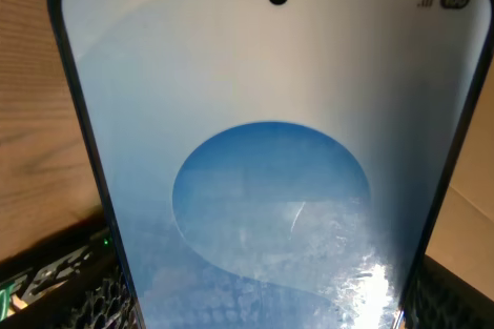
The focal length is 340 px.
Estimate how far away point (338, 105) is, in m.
0.067
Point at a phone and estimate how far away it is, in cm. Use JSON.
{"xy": [275, 78], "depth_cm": 6.5}
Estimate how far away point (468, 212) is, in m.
0.837
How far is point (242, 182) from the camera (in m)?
0.075
